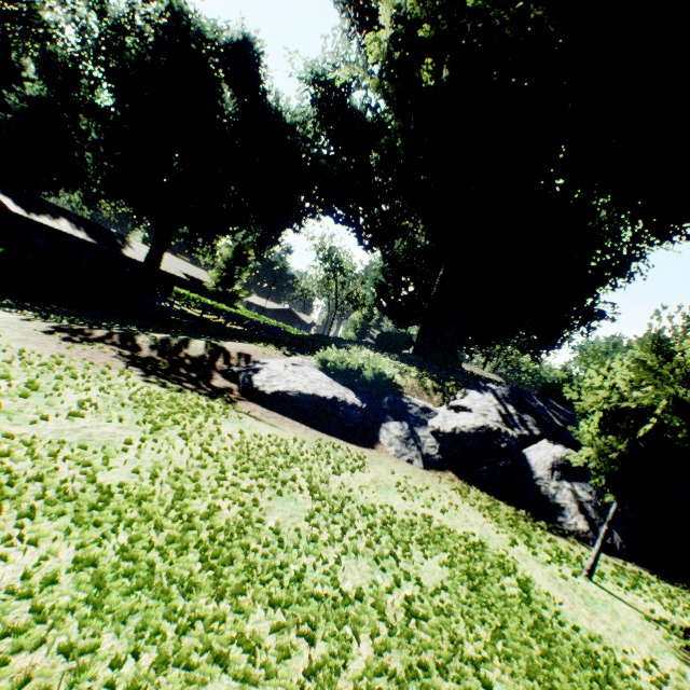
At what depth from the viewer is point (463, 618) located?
3.81m

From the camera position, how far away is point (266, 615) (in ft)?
9.58

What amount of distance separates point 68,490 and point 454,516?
6099mm

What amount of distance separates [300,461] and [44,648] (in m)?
4.14

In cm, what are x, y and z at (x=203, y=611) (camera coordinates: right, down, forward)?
(-109, 206, 266)

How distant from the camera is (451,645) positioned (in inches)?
132

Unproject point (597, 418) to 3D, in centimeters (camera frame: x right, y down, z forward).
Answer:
(419, 122, 571)

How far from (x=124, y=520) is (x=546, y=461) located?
967 cm

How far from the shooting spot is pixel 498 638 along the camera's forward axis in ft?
12.1

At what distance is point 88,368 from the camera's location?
698 cm

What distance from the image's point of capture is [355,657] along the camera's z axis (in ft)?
9.18

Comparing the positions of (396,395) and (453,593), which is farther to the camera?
(396,395)

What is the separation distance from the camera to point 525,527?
738cm

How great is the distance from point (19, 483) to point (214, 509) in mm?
1839

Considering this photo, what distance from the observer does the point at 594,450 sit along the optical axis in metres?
5.82

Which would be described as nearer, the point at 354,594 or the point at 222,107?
the point at 354,594

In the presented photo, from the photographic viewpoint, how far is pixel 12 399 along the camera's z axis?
473 centimetres

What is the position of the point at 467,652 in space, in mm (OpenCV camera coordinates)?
(1165, 2931, 3285)

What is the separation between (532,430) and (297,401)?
22.9 ft

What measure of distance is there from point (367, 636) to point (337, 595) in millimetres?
496

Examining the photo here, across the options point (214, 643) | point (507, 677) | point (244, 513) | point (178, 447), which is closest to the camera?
point (214, 643)

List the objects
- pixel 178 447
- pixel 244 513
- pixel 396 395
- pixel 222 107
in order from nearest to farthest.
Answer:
pixel 244 513, pixel 178 447, pixel 396 395, pixel 222 107

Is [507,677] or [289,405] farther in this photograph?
[289,405]
